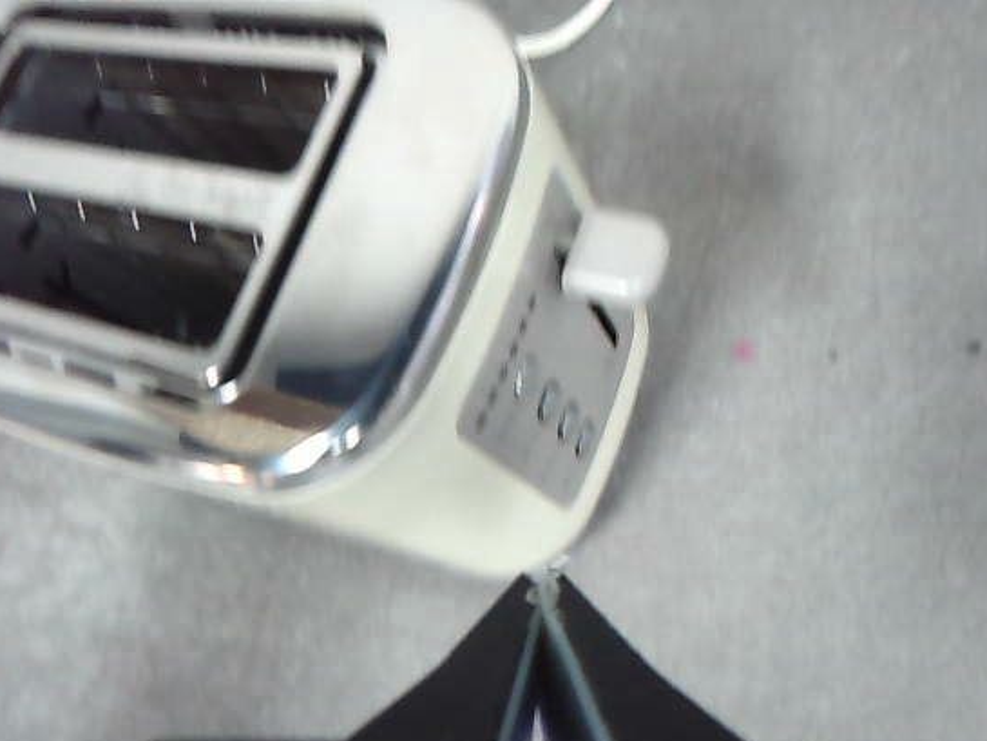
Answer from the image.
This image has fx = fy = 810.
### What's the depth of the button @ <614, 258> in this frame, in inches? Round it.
9 in.

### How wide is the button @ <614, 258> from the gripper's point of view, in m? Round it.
0.03 m.

